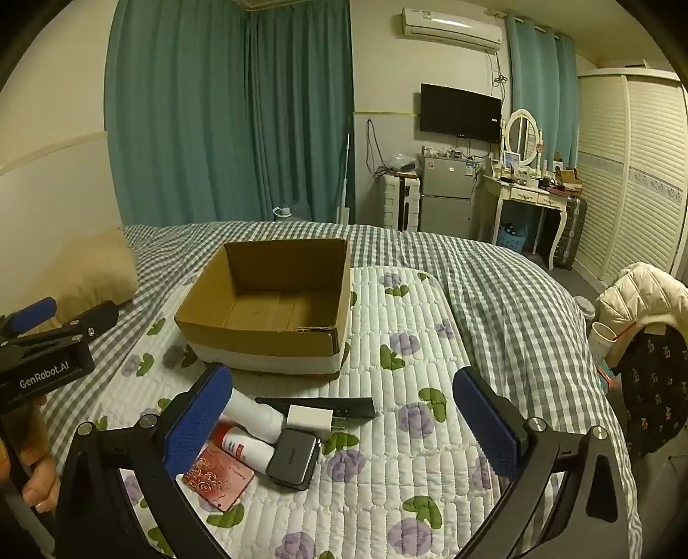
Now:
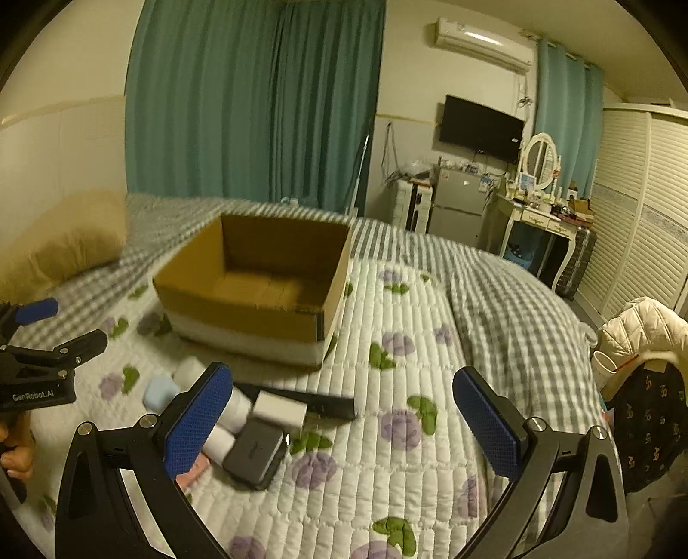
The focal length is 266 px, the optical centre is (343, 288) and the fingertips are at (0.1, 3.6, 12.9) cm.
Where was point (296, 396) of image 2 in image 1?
[322, 403]
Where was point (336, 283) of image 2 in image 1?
[343, 299]
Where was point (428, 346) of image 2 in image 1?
[432, 342]
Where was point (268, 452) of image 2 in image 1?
[305, 456]
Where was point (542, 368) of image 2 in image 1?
[537, 351]
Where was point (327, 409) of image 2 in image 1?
[350, 412]
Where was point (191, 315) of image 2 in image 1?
[215, 345]
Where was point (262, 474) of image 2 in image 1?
[303, 476]
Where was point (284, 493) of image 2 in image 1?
[323, 489]
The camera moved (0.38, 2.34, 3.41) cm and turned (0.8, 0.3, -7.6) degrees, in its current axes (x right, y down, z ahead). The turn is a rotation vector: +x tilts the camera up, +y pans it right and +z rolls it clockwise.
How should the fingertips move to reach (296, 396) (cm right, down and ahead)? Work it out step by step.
In image 1: (322, 403)
Lens distortion: small
With the camera's turn undone = (322, 403) rotated by (-0.8, -0.3, 7.6) degrees = (305, 404)
Parallax in x = 305 − 296 = 9 px, too small to triangulate
Depth ≈ 25.3 cm
Right of the camera ≈ -4.8 cm
Down from the camera ≈ 11.0 cm
From the fingertips = (right, down, depth) − fingertips = (-4.8, 11.0, 25.3) − (0.1, 3.6, 12.9) = (-4.9, 7.4, 12.4) cm
Between the fingers? no
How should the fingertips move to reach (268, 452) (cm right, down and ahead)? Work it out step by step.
In image 1: (305, 456)
Lens distortion: too large to triangulate
Depth ≈ 20.3 cm
Right of the camera ≈ -6.9 cm
Down from the camera ≈ 14.9 cm
From the fingertips = (right, down, depth) − fingertips = (-6.9, 14.9, 20.3) − (0.1, 3.6, 12.9) = (-7.0, 11.3, 7.4) cm
Between the fingers? no
